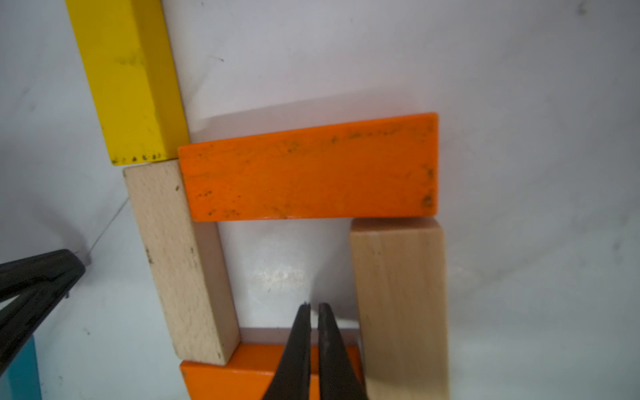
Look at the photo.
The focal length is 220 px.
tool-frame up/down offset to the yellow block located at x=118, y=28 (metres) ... up by 0.101
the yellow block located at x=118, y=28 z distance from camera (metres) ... 0.078
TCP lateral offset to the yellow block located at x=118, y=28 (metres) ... left by 0.069
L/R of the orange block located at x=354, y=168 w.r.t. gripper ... right
